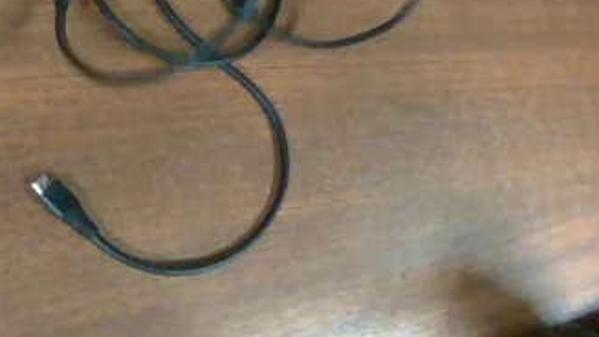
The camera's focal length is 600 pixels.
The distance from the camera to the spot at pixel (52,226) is 34.0 cm.
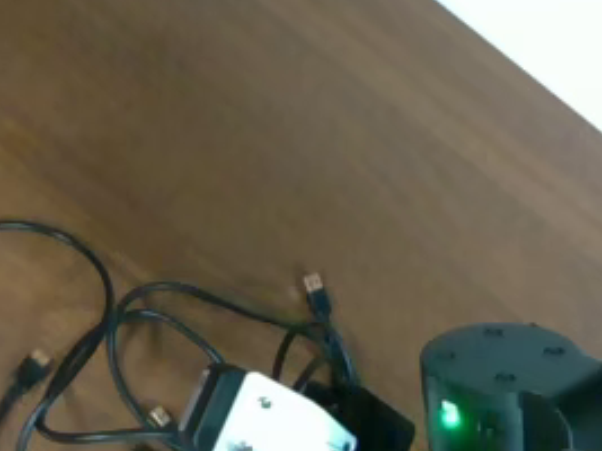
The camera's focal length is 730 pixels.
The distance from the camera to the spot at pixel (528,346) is 29.1 cm.
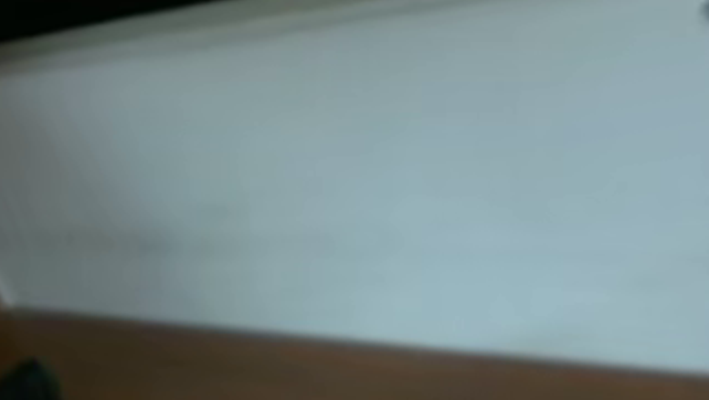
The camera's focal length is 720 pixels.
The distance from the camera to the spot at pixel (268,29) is 66.4 cm.
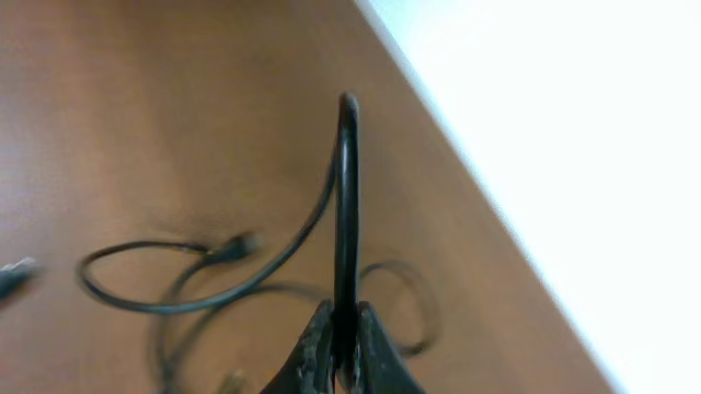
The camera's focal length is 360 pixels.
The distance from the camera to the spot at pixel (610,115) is 40.6 cm.
